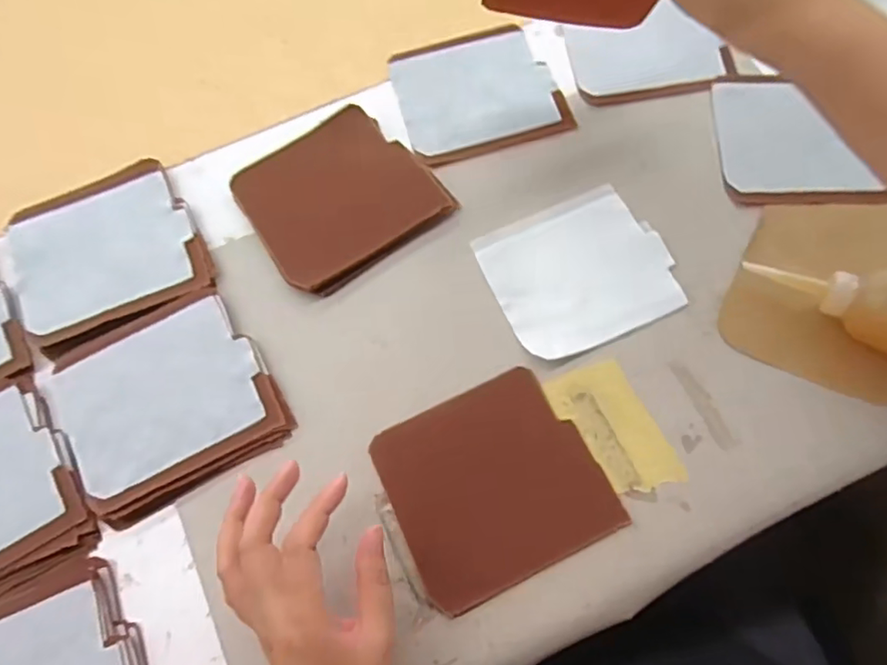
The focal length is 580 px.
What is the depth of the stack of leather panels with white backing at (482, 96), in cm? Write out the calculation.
Endpoints: (401, 116), (551, 75)
Physical span ≈ 13.6 cm
Apparent span = √((551 − 401)² + (116 − 75)²) = 156 px
Depth = focal length × physical span ÷ apparent span = 580 × 13.6 ÷ 156 = 50.6 cm
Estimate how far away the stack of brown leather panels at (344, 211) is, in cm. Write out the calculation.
Endpoints: (272, 261), (426, 164)
Physical span ≈ 14.5 cm
Apparent span = √((426 − 272)² + (261 − 164)²) = 182 px
Depth = focal length × physical span ÷ apparent span = 580 × 14.5 ÷ 182 = 46.2 cm
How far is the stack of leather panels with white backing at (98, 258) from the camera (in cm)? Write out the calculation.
Endpoints: (13, 297), (191, 216)
Physical span ≈ 15.1 cm
Apparent span = √((191 − 13)² + (297 − 216)²) = 196 px
Depth = focal length × physical span ÷ apparent span = 580 × 15.1 ÷ 196 = 44.7 cm
